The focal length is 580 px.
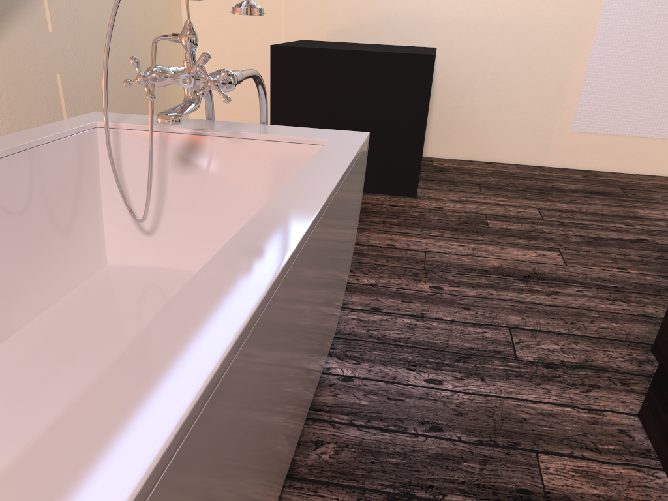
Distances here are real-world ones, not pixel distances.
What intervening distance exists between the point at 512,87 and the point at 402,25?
877mm

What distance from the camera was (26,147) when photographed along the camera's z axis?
1.27 m

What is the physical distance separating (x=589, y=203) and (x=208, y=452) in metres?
3.34

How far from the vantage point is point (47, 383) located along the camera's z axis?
109 centimetres

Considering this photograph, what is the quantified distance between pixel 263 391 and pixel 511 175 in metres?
3.57

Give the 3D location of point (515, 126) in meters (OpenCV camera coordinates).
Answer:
(1.29, -1.05, 4.13)

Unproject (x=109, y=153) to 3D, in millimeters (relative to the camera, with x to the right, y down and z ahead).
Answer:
(-546, -292, 1409)

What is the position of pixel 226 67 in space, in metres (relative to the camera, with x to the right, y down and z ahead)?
(-0.80, -1.53, 4.30)

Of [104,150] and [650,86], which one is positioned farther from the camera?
[650,86]

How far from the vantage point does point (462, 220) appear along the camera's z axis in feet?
9.81

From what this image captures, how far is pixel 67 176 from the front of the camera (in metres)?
1.43

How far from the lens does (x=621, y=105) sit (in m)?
3.95

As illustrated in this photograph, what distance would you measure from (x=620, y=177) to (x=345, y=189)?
11.4 feet

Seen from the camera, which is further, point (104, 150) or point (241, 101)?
point (241, 101)

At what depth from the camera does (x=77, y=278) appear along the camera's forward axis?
1460mm

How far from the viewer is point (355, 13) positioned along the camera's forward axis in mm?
4002

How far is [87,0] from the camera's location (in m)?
3.07

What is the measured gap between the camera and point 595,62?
3868 mm

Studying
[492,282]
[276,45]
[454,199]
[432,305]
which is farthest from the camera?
[454,199]

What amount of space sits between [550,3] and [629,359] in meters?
2.86

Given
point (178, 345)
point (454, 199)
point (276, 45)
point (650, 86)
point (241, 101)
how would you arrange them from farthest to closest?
point (241, 101)
point (650, 86)
point (454, 199)
point (276, 45)
point (178, 345)

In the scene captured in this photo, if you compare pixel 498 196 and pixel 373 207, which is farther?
pixel 498 196

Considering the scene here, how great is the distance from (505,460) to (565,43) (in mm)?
3358
